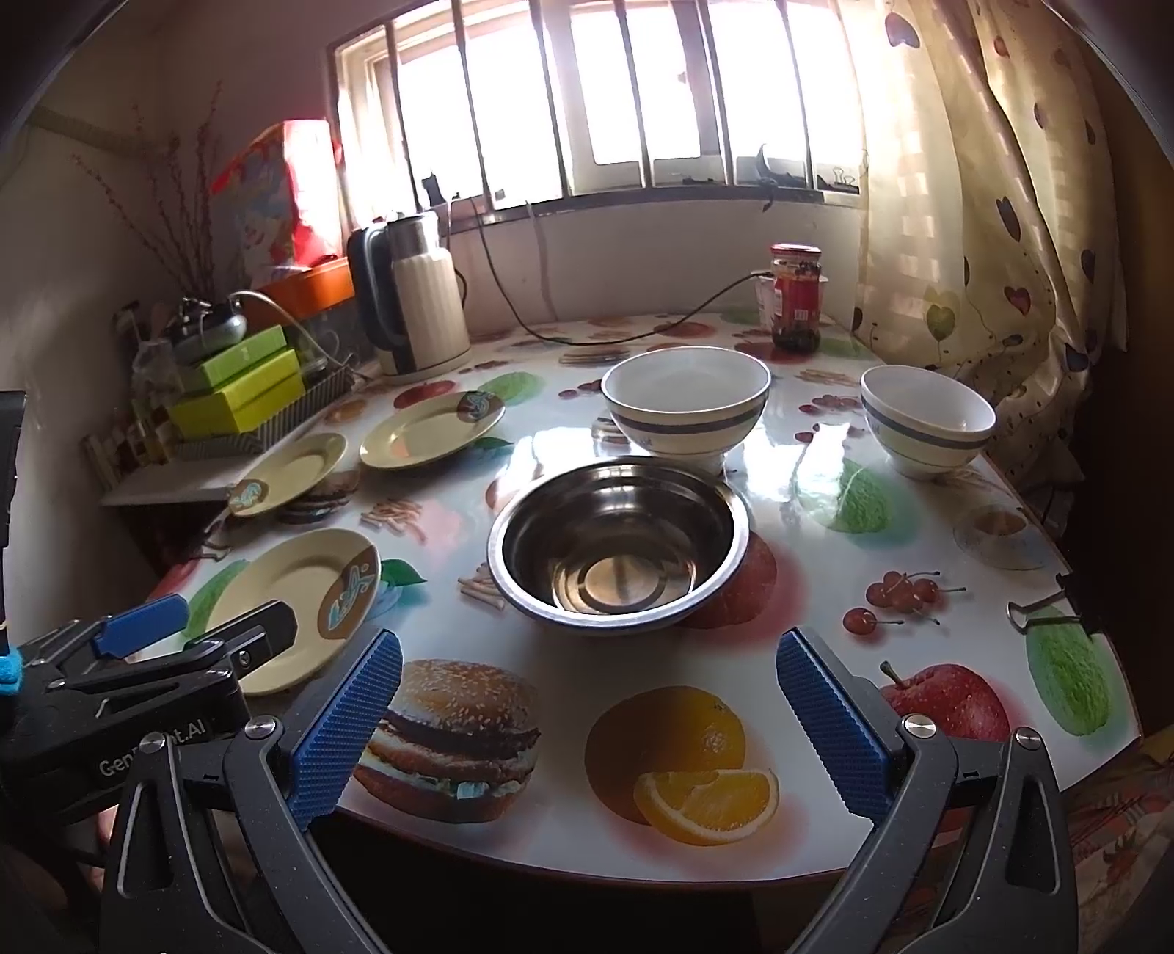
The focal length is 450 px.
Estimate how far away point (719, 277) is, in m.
0.672
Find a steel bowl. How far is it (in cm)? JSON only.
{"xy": [618, 541], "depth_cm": 26.1}
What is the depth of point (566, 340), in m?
0.649
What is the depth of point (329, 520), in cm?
33.4
